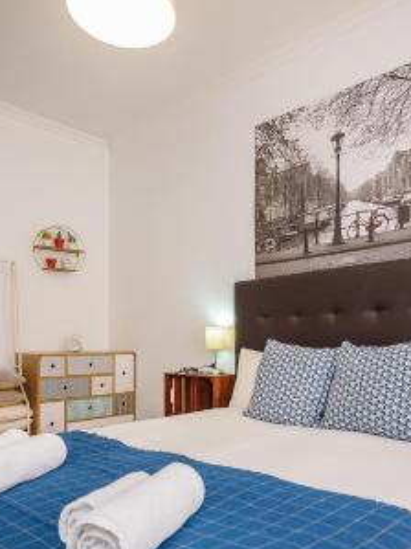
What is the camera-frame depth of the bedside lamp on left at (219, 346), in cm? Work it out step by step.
Edge pixels: (218, 324), (218, 370)
Actual size parallel to the image plane: about 28.5 cm
Size in pixels = 370 - 324 = 46 px
Focal length: about 480 px
Depth = focal length * actual size / size in pixels = 480 * 28.5 / 46 = 297.4 cm
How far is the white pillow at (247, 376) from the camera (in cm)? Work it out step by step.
Edge pixels: (251, 349), (236, 409)
Actual size parallel to the image plane: about 34.0 cm
Size in pixels = sqrt((251 - 236)^2 + (409 - 349)^2) = 62 px
Depth = focal length * actual size / size in pixels = 480 * 34.0 / 62 = 263.2 cm
